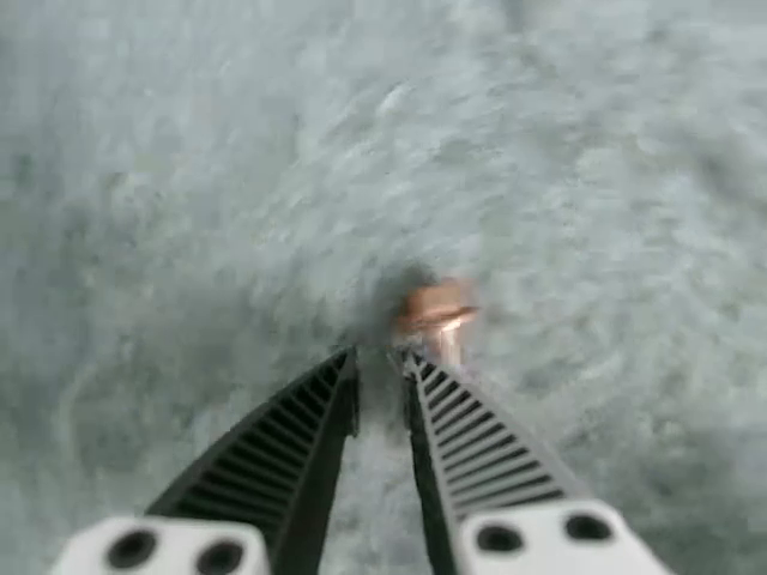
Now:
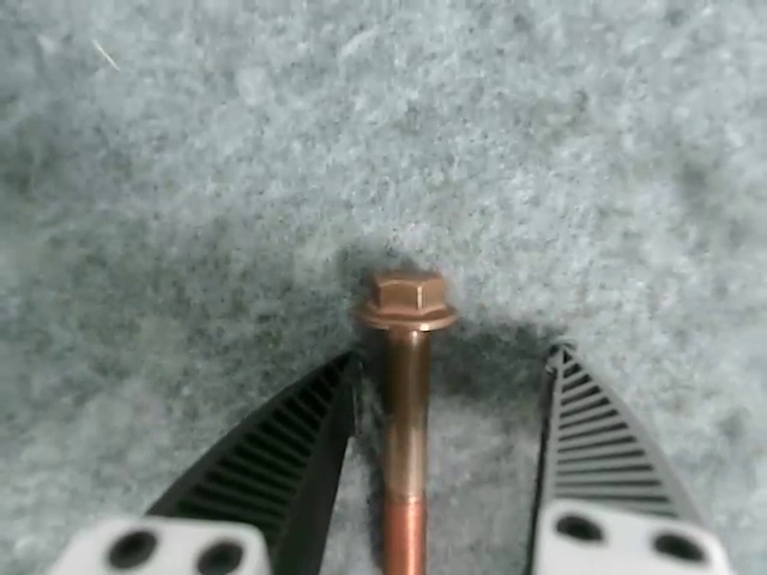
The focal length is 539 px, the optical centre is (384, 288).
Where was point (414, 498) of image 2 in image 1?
hidden
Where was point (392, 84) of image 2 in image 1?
[428, 126]
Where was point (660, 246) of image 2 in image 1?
[693, 228]
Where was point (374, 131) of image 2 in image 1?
[418, 167]
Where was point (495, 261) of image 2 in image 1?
[543, 264]
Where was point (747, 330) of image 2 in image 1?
out of view
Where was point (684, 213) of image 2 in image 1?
[709, 196]
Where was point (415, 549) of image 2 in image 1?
hidden
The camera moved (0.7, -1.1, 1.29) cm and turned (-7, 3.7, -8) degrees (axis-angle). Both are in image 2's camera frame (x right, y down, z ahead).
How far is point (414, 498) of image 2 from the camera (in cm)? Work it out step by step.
Same point in image 1: hidden, so can't triangulate
Depth ≈ 11.4 cm
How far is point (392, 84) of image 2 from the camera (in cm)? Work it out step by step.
Same point in image 1: (428, 126)
Lens distortion: small
Without the rotation = (428, 126) rotated by (7, -3.7, 8) degrees = (422, 58)
Parallax in x = 422 - 392 = 30 px
Pixels from centre = 422 - 384 = 38 px
Depth = (focal length · move right - pixels from centre · move ahead) / parallax = (539 · 0.7 - 38 · 1.29) / 30 = (377.3 - 49.02) / 30 = 328.28 / 30 = 10.9 cm
